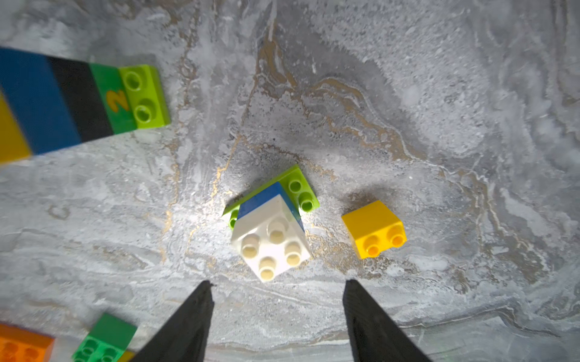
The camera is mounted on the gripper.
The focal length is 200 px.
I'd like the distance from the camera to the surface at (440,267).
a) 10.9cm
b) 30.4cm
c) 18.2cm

c

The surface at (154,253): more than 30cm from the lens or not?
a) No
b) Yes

a

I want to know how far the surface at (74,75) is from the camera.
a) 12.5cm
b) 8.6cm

b

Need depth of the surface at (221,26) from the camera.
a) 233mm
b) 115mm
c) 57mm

b

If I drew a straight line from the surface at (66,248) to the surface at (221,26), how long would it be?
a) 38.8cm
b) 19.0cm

b

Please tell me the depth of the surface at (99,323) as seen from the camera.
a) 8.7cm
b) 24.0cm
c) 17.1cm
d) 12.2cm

c

